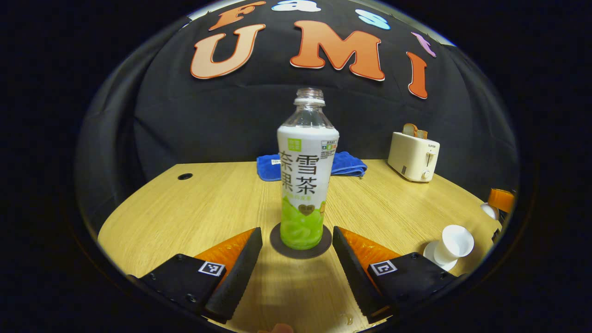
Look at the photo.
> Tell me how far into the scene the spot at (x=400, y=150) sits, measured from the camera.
I'd estimate 17.6 inches.
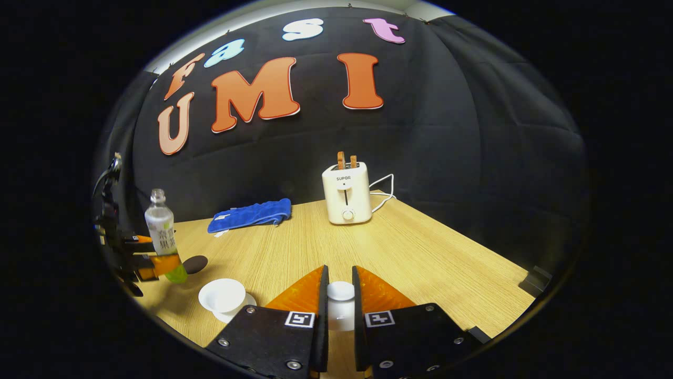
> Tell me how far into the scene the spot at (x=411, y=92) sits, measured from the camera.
I'd estimate 21.1 inches.
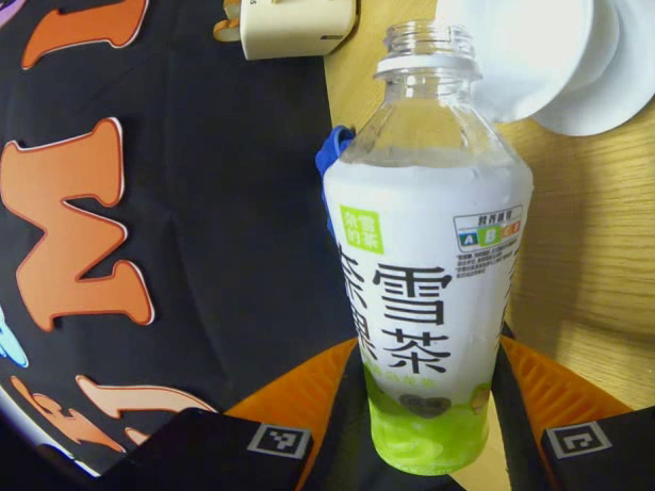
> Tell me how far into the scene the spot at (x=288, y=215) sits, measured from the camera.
I'd estimate 22.8 inches.
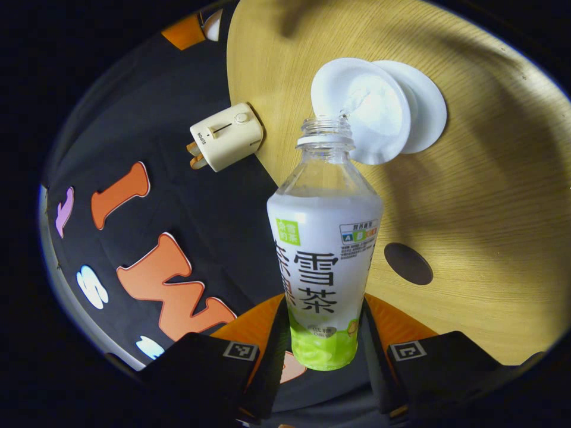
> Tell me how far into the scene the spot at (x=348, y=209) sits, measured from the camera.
I'd estimate 2.8 inches.
